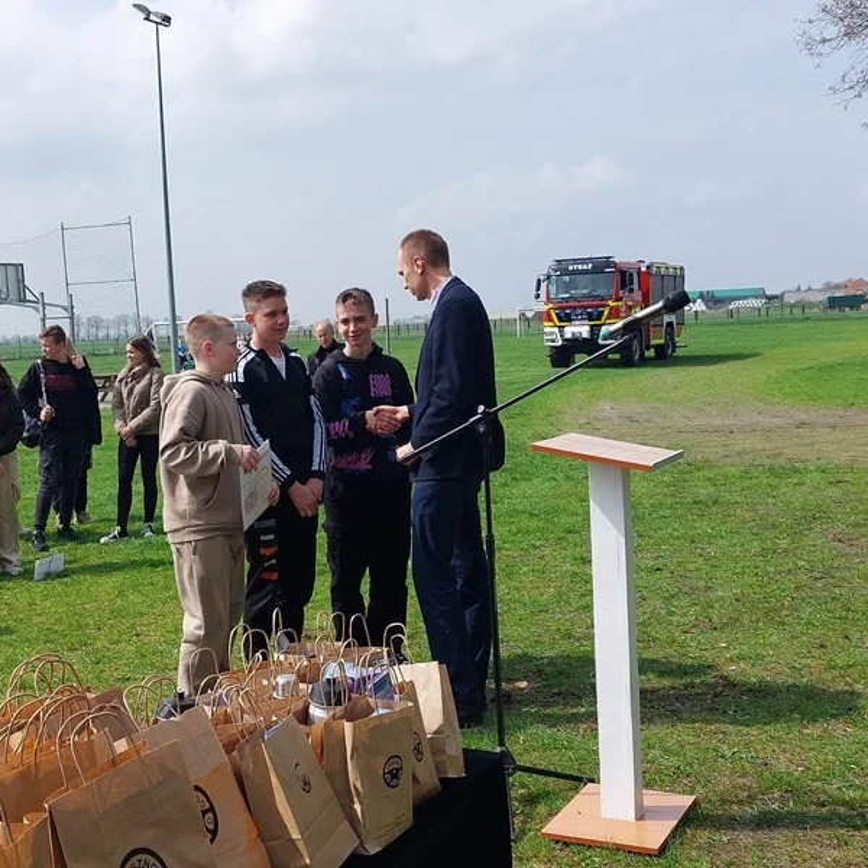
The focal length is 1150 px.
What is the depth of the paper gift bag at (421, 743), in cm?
350.2
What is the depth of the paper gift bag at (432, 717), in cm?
366.8
